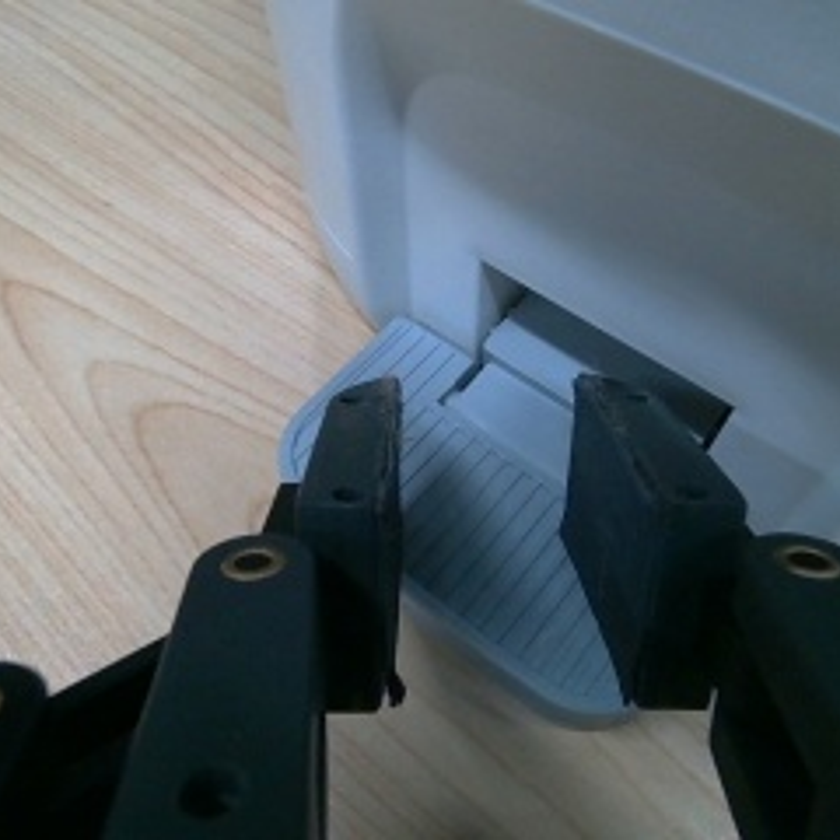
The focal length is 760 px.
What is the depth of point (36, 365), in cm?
14.1
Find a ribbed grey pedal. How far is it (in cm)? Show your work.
Position in the image: (491, 575)
Edge pixels: (421, 605), (545, 477)
Size in the image = √((545 − 421)² + (605 − 477)²) = 178 px
Physical size ≈ 2.3 cm
Distance = focal length × physical size ÷ size in the image = 760 × 2.3 ÷ 178 = 9.8 cm
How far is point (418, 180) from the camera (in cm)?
10.7
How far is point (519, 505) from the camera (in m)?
0.10
